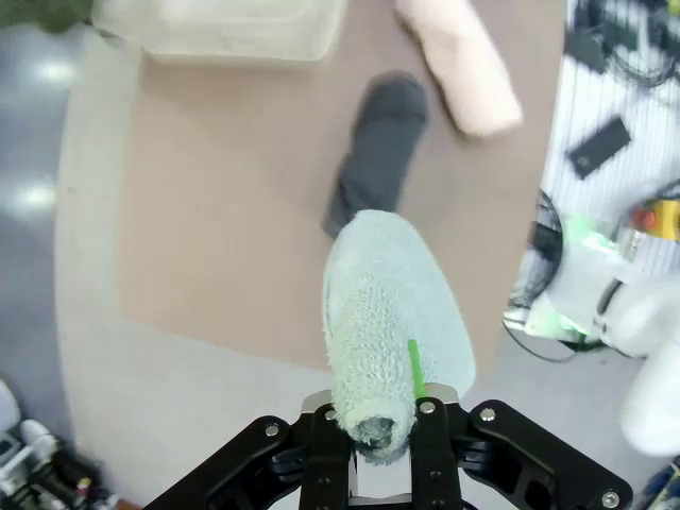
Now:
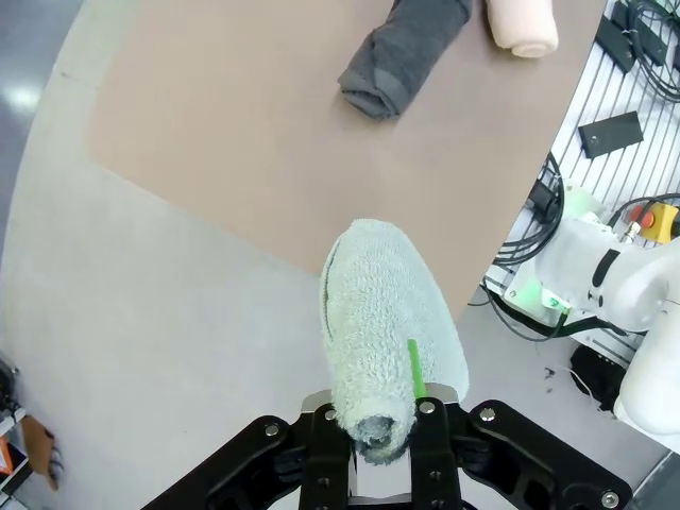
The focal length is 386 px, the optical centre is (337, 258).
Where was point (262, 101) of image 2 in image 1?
[264, 246]
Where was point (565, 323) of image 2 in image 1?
[585, 340]
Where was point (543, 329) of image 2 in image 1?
[568, 345]
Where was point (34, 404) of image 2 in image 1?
[124, 487]
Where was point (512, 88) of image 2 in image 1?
[486, 165]
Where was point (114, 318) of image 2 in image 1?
[184, 398]
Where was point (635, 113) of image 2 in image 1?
[620, 113]
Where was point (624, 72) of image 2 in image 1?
[601, 74]
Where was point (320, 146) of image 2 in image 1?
[325, 273]
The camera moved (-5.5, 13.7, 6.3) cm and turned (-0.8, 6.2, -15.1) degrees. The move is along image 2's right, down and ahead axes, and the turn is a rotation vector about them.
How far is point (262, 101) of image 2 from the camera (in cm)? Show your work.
In image 1: (264, 246)
Lens distortion: too large to triangulate
Depth by eye ≈ 44.4 cm
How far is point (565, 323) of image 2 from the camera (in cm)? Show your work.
In image 1: (585, 340)
Lens distortion: too large to triangulate
Depth by eye ≈ 58.7 cm
